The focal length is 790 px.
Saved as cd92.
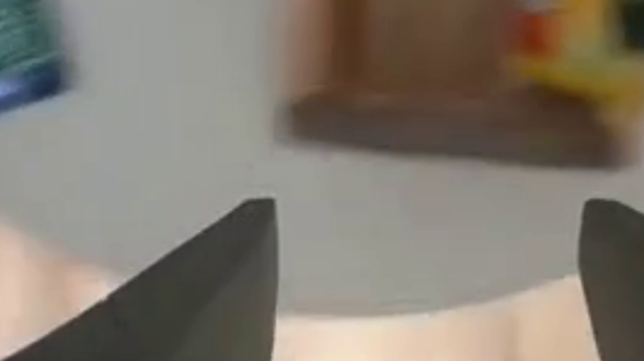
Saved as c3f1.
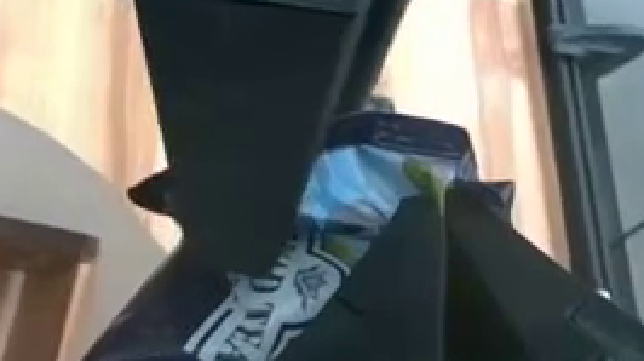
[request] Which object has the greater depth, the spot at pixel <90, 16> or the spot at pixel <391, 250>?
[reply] spot at pixel <90, 16>
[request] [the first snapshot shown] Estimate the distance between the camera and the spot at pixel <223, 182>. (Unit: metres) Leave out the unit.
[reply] 0.234
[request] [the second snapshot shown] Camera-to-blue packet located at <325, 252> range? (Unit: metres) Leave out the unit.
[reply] 0.106
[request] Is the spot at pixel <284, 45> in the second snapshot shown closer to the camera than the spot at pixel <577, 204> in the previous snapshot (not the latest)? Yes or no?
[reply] yes
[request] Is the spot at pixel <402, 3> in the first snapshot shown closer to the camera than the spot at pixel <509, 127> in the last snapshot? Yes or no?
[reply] yes
